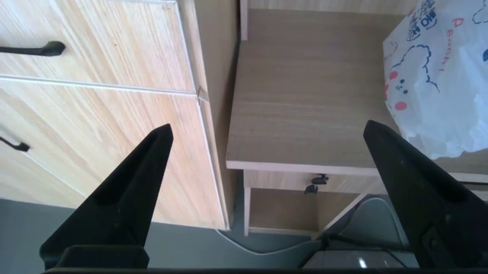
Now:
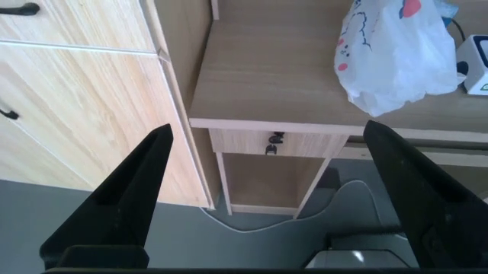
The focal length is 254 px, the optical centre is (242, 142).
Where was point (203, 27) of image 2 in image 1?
[232, 50]
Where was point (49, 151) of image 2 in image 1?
[60, 178]
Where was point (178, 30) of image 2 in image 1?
[214, 63]
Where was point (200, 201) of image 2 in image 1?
[217, 224]
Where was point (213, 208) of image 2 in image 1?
[228, 229]
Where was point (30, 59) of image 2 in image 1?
[49, 96]
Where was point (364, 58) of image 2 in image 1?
[429, 98]
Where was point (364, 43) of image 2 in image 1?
[428, 81]
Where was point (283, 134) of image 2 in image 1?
[328, 176]
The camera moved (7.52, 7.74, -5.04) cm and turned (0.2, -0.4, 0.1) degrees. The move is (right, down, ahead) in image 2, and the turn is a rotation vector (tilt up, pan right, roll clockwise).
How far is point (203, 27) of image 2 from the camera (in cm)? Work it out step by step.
Same point in image 1: (232, 50)
Lens distortion: small
Without the rotation = (232, 50) rotated by (-0.2, 0.4, -0.1) degrees = (234, 51)
Parallax in x = 234 - 203 = 31 px
Pixels from centre = 234 - 242 = -8 px
Depth = (focal length * move right - pixels from centre * move ahead) / parallax = (254 * 7.52 - (-8) * (-5.04)) / 31 = (1910.08 - 40.32) / 31 = 1869.76 / 31 = 60.3 cm
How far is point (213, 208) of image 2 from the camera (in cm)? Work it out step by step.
Same point in image 1: (228, 229)
Lens distortion: small
Without the rotation = (228, 229) rotated by (-0.2, 0.4, -0.1) degrees = (230, 230)
Parallax in y = 230 - 208 = 22 px
Pixels from centre = 230 - 142 = 88 px
Depth = (focal length * move down - pixels from centre * move ahead) / parallax = (254 * 7.74 - 88 * (-5.04)) / 22 = (1965.96 - (-443.52)) / 22 = 2409.48 / 22 = 109.5 cm
